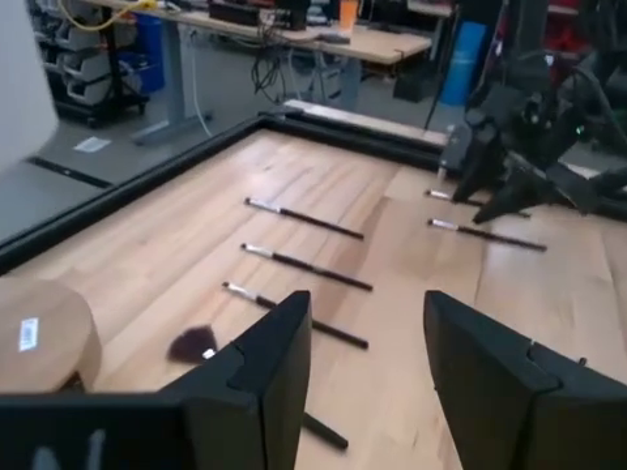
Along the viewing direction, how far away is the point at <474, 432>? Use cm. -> approx. 7.5 centimetres
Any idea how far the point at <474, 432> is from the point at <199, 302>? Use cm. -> approx. 31.5 centimetres
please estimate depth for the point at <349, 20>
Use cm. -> approx. 208.5 centimetres
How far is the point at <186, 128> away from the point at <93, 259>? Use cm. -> approx. 255.7 centimetres
